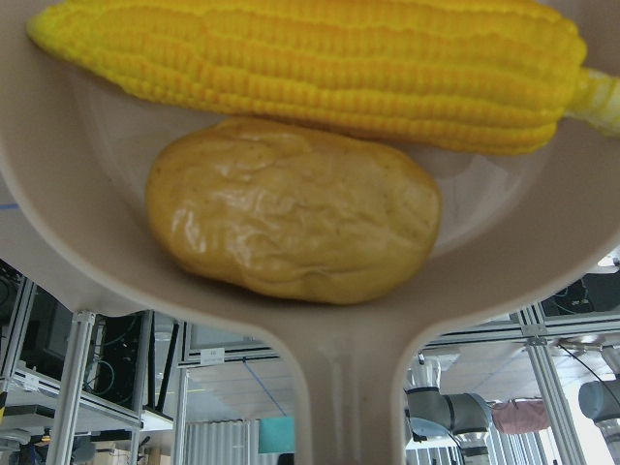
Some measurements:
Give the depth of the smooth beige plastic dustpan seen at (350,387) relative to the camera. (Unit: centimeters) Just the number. 9.9
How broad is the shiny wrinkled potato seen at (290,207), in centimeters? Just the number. 4.6
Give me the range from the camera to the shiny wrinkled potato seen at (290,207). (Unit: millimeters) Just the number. 111
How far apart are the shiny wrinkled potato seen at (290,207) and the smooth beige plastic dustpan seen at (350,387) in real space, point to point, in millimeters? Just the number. 44
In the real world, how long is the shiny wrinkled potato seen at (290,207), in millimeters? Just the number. 80
